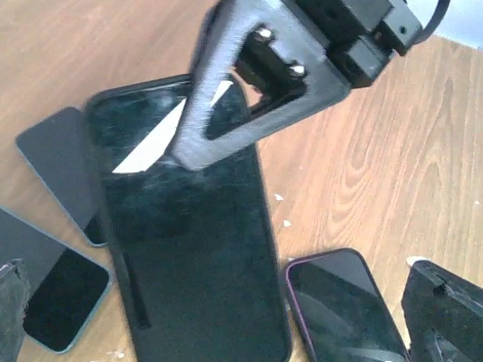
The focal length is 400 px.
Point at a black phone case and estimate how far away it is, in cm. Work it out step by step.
Location: (191, 339)
Endpoints: (111, 250), (269, 219)
Span in the image = √((269 − 111)² + (250 − 219)²) = 161 px
True span ≈ 7.2 cm
Depth = focal length × true span / span in the image = 400 × 7.2 / 161 = 17.9 cm
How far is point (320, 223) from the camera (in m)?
0.374
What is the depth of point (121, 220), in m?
0.171
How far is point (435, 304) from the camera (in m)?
0.078
